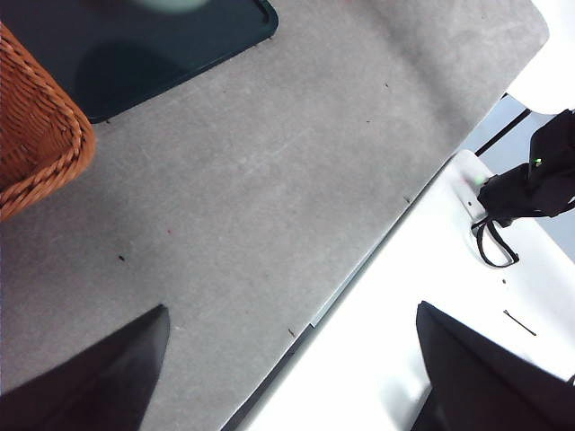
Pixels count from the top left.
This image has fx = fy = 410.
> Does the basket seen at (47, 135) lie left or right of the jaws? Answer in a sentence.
Relative to my fingers, the basket is on my left.
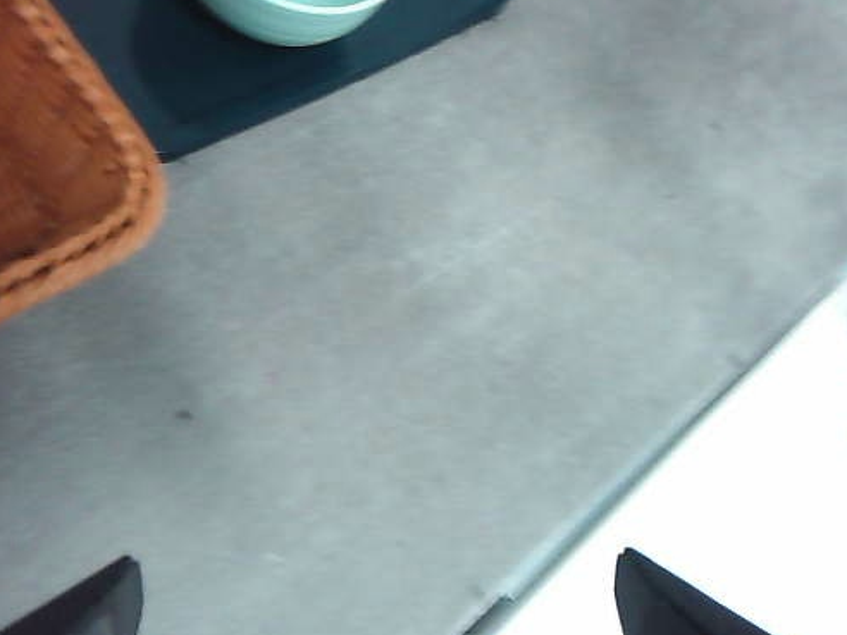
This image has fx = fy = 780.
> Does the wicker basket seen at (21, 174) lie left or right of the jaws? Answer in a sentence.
Relative to my fingers, the wicker basket is on my left.
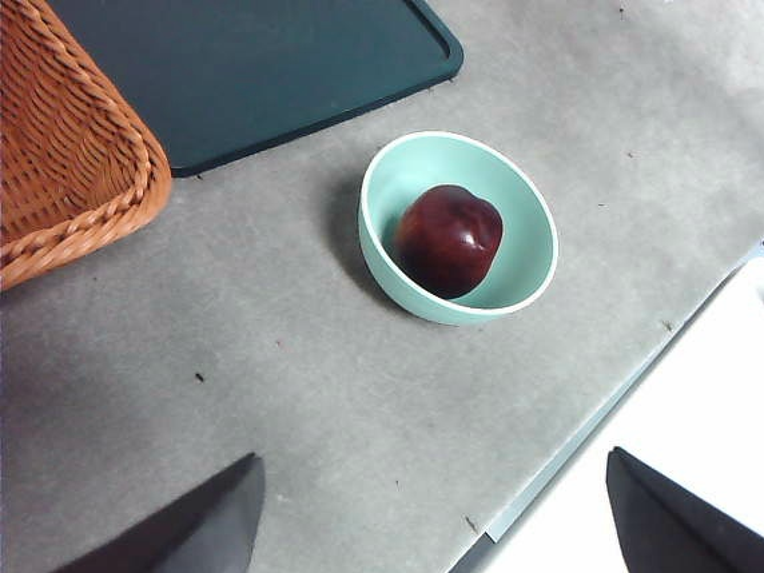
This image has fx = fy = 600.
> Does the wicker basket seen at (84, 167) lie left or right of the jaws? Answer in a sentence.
Relative to my fingers, the wicker basket is on my left.
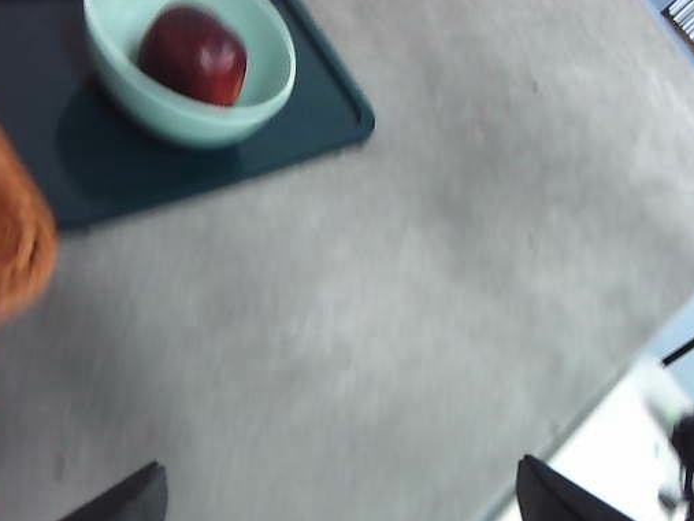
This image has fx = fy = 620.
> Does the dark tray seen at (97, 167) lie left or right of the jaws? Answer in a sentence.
Relative to my fingers, the dark tray is on my left.
